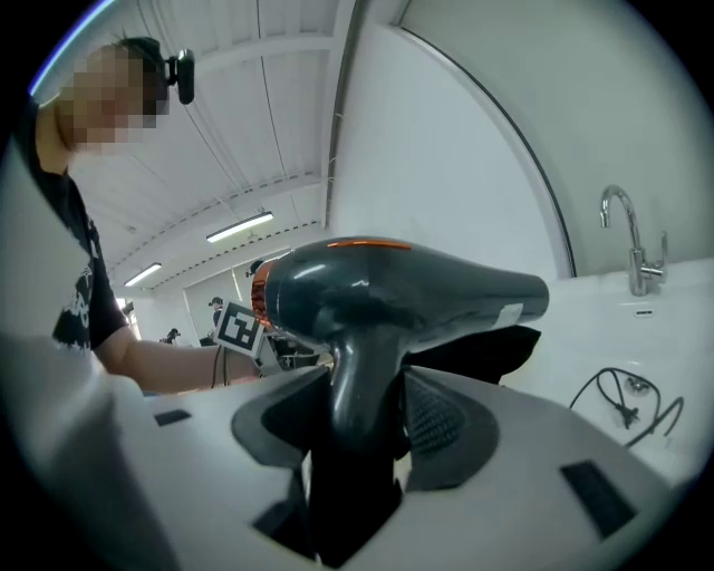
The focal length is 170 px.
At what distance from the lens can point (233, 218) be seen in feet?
7.758

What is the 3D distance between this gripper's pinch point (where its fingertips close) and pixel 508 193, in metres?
0.699

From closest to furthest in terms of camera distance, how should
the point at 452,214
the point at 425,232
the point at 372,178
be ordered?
1. the point at 452,214
2. the point at 425,232
3. the point at 372,178

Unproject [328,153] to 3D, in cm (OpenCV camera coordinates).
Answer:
(-42.9, -169.3, 187.1)

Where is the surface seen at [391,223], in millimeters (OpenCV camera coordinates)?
(236, -466, 1283)

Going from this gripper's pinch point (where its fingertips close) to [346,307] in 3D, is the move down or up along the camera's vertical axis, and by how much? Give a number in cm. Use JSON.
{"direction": "up", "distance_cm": 3.9}

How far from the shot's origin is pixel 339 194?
2424 mm

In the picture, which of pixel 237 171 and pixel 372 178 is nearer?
pixel 372 178

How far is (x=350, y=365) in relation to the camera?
0.294ft

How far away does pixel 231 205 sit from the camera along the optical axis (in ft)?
6.804

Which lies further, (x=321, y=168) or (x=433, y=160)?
(x=321, y=168)

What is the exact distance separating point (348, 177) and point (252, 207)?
1.806m

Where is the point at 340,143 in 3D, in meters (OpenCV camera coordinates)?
(-0.245, -1.663, 1.668)

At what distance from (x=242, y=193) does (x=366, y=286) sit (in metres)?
3.052

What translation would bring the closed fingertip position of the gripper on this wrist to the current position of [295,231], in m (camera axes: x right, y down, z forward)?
(-1.738, -1.397, 4.063)

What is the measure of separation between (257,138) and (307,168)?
3.109 feet

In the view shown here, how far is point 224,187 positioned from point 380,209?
2307 millimetres

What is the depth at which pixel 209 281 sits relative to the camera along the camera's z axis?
3.545 metres

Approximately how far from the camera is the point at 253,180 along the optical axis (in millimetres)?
1997

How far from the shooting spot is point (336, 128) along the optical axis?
5.258ft

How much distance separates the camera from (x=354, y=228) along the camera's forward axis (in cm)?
226.3

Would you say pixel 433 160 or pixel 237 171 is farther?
pixel 237 171

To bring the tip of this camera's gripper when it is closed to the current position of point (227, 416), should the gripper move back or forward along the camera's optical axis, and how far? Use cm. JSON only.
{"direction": "back", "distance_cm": 6.4}

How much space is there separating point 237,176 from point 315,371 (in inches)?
110.96

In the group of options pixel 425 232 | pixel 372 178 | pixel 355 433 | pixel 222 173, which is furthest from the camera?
pixel 222 173

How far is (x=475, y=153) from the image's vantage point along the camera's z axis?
469 mm

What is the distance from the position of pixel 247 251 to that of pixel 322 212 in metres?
2.277
